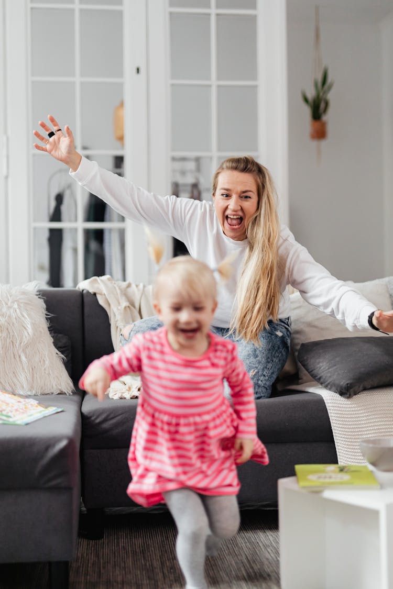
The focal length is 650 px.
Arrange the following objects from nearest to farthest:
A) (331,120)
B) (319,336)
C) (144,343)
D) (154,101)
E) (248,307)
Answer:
(144,343) → (248,307) → (319,336) → (154,101) → (331,120)

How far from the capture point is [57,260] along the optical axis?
10.5 ft

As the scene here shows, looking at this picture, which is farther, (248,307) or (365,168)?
(365,168)

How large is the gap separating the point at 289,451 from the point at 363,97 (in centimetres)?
339

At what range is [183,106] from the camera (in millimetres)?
3236

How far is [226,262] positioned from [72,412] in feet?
2.60

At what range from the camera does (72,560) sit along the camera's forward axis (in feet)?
6.05

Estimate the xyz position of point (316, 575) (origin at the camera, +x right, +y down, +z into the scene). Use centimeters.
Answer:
(29, 68, 157)

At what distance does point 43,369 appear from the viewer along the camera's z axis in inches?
92.8

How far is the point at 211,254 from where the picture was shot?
7.32ft

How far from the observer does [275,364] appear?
7.33ft

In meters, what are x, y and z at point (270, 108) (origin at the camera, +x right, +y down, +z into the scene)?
(0.37, -0.94, 3.27)

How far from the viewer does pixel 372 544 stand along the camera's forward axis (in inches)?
57.4

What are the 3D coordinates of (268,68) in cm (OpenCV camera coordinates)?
(36, -114, 328)

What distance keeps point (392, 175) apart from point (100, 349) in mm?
2907

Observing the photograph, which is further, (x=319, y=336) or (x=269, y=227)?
(x=319, y=336)

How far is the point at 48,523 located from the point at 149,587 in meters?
0.31

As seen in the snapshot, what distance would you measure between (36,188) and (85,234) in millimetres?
323

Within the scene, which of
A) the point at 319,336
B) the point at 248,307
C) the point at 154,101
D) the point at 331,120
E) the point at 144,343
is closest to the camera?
the point at 144,343

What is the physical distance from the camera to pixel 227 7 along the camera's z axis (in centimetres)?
325

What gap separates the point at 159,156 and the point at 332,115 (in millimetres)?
2009

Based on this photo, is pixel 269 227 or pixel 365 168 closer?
pixel 269 227

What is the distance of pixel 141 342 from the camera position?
143 centimetres
